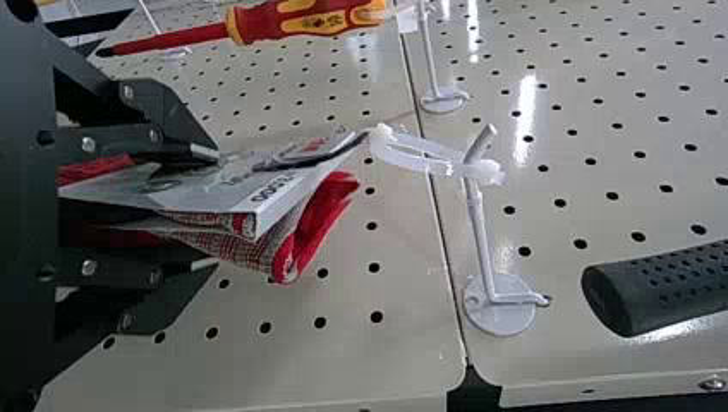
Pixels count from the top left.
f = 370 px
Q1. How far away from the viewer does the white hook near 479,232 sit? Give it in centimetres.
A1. 14 cm.

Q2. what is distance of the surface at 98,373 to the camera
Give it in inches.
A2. 7 in.

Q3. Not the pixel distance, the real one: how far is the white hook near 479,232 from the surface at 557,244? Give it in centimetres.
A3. 8 cm.

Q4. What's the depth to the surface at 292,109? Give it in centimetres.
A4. 32 cm.

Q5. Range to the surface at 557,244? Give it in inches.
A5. 8 in.

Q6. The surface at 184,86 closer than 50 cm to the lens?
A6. Yes.

